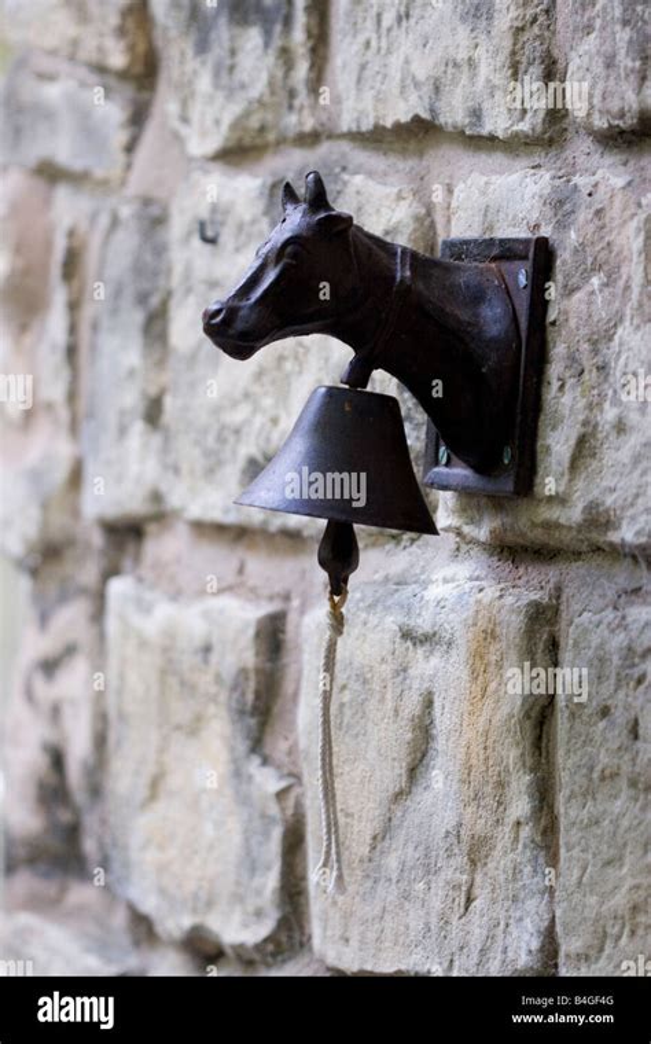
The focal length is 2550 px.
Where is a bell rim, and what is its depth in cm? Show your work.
Location: (342, 517)
Edge pixels: (235, 503), (438, 533)
Span in the image = √((438 - 235)² + (533 - 503)²) = 205 px
True span ≈ 10.3 cm
Distance from the camera = focal length · true span / span in the image = 2550 · 10.3 / 205 = 128.1 cm
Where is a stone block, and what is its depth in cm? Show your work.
Location: (436, 780)
Edge pixels: (436, 577), (436, 973)
Span in the image = 973 - 577 = 396 px
True span ≈ 21.6 cm
Distance from the camera = focal length · true span / span in the image = 2550 · 21.6 / 396 = 139.1 cm
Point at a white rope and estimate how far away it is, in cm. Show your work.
Location: (326, 753)
Edge pixels: (328, 890), (331, 596)
Span in the image = √((331 - 328)² + (890 - 596)²) = 294 px
True span ≈ 15.6 cm
Distance from the camera = focal length · true span / span in the image = 2550 · 15.6 / 294 = 135.3 cm
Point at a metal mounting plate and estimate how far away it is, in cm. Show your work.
Location: (533, 344)
Edge pixels: (489, 495), (519, 239)
Span in the image = √((519 - 489)² + (495 - 239)²) = 258 px
True span ≈ 13.4 cm
Distance from the camera = focal length · true span / span in the image = 2550 · 13.4 / 258 = 132.4 cm
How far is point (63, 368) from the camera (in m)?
1.811
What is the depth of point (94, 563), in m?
1.799
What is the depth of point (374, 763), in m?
1.438
